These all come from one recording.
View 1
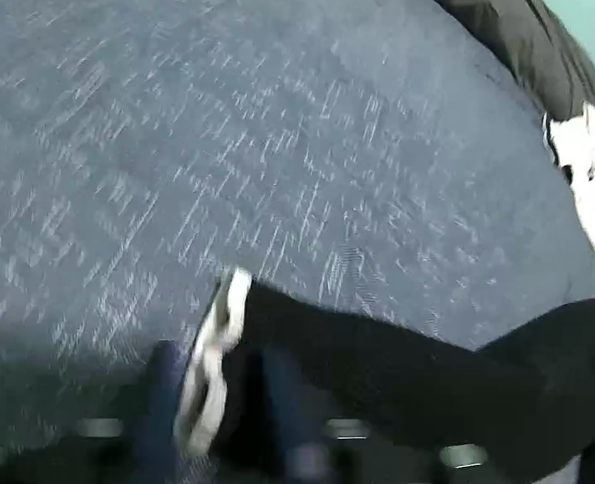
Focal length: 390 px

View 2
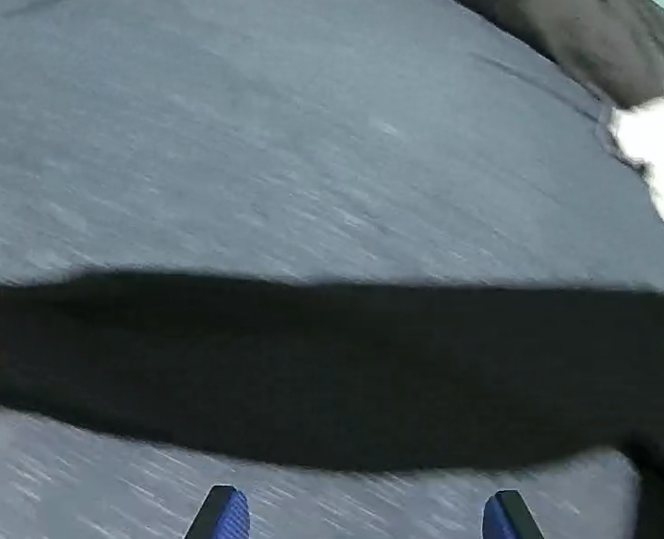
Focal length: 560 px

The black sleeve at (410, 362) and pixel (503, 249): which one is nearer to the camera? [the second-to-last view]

The black sleeve at (410, 362)

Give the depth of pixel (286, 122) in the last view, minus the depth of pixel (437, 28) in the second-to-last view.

-0.111 meters

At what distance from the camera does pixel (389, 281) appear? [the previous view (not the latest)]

Around 0.197 meters

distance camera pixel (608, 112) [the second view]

Around 0.799 meters

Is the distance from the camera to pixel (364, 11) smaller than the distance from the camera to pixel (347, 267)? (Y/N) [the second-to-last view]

N

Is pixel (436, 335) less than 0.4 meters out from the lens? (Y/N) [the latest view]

Y

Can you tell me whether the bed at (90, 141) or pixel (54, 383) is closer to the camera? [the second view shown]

Pixel (54, 383)

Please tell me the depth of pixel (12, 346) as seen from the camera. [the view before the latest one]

Around 0.090 meters

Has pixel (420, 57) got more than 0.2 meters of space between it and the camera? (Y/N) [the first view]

Y

